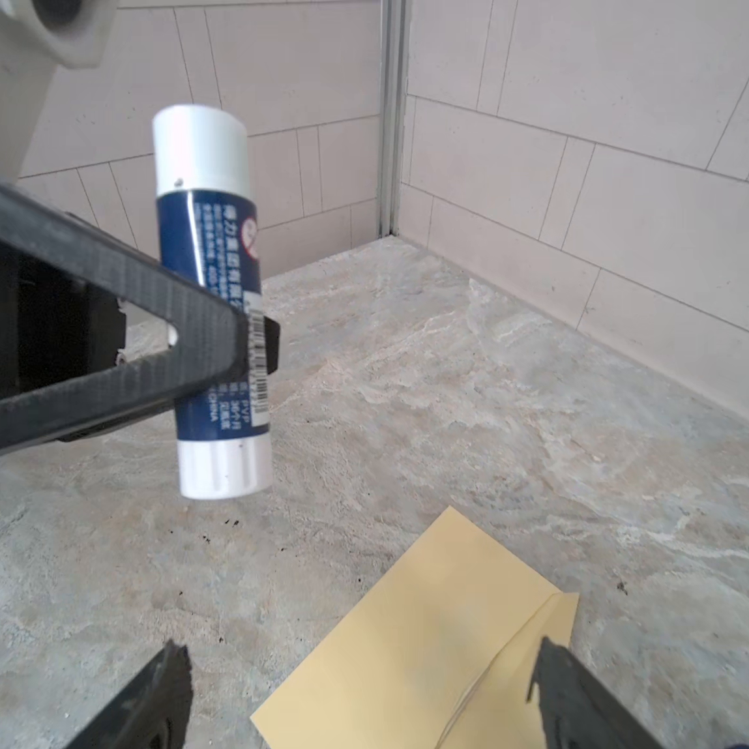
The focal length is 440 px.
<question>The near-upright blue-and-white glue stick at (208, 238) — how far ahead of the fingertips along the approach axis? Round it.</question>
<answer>About 5 cm.</answer>
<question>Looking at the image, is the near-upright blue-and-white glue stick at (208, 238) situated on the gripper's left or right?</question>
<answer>Left.</answer>
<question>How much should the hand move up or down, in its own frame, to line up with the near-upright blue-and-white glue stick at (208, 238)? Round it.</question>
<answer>Up by 8 cm.</answer>
